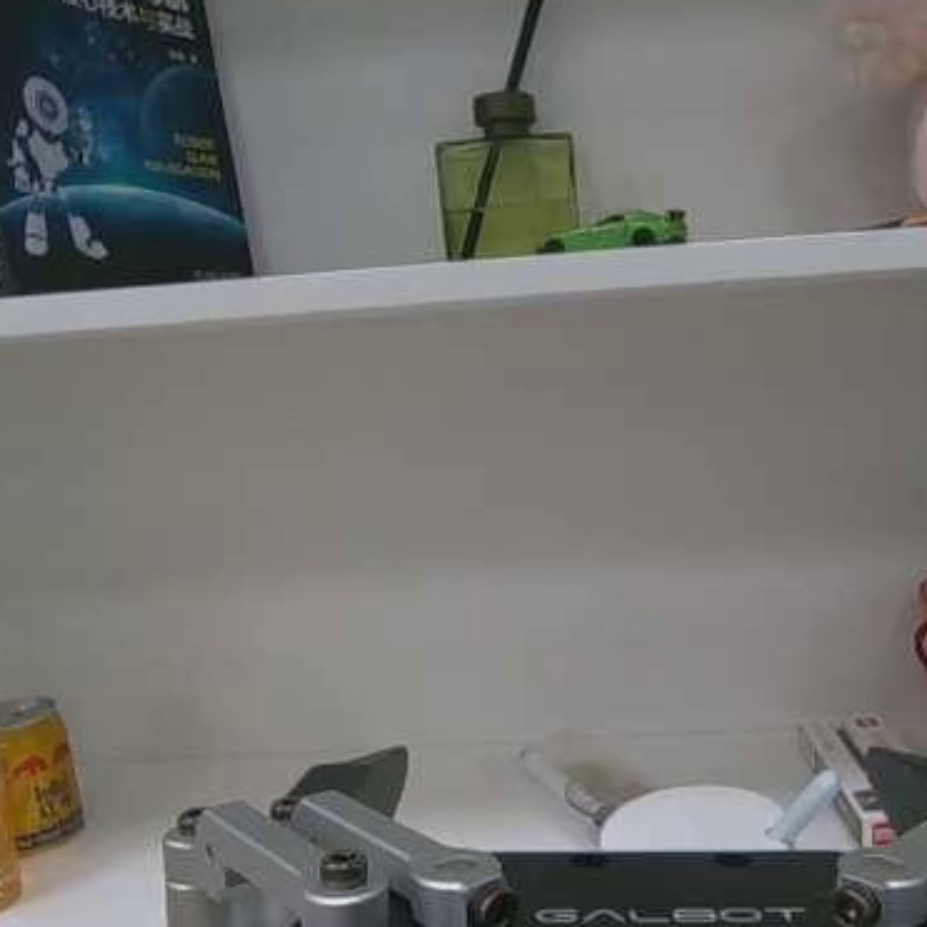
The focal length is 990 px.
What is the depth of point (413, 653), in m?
0.75
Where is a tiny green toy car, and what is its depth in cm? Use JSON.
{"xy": [615, 231], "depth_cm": 50.9}
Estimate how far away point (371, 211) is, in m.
0.68
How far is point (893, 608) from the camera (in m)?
0.73
